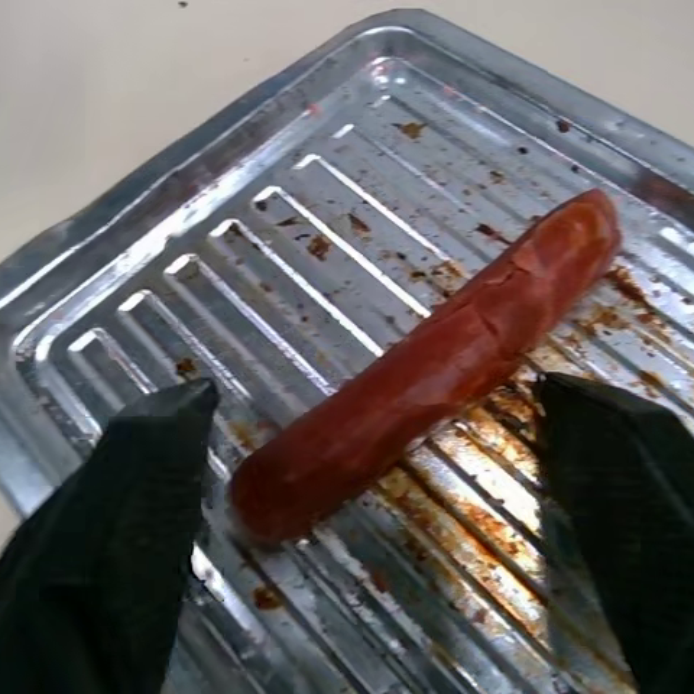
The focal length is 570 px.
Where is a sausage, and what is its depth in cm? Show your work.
Pixel: (467, 347)
Endpoints: (243, 527), (616, 223)
Span in the image = sqrt((616 - 243)**2 + (527 - 223)**2) = 481 px
True span ~ 9.4 cm
Depth = focal length * true span / span in the image = 570 * 9.4 / 481 = 11.1 cm
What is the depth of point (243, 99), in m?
0.146
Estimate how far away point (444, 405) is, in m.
0.101
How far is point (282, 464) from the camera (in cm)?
9.5
